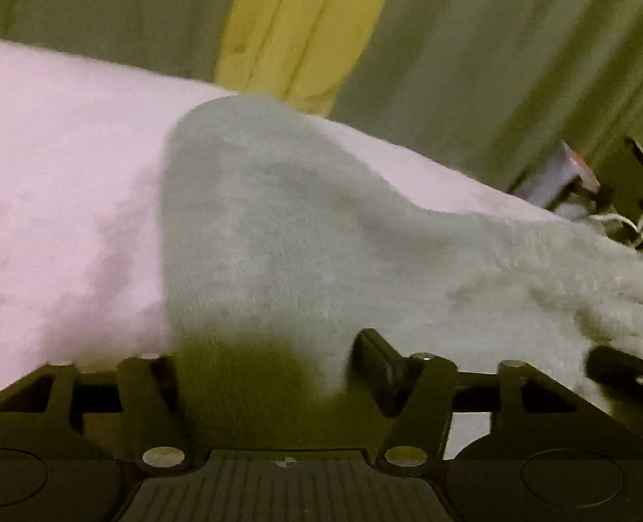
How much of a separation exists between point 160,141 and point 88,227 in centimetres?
9.2

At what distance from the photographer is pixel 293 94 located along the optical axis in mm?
996

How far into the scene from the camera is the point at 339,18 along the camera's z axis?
831mm

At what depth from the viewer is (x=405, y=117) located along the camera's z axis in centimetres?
105.4

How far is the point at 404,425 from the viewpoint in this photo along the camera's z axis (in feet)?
0.24

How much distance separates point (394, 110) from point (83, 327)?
1.01 metres

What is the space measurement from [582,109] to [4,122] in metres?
1.33

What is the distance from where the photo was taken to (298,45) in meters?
0.88

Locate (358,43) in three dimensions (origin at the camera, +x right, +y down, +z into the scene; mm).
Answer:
(96, -519, 885)

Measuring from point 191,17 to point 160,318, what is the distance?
0.87 meters

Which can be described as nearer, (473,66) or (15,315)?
(15,315)

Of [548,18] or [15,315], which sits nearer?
[15,315]

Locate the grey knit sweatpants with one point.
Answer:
(283,248)

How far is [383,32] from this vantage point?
0.85 m

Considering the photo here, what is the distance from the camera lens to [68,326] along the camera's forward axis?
0.571 feet

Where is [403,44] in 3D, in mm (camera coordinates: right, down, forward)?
(205, -517, 878)

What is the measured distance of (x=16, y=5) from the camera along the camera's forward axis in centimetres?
67.0

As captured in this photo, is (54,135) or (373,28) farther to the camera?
(373,28)
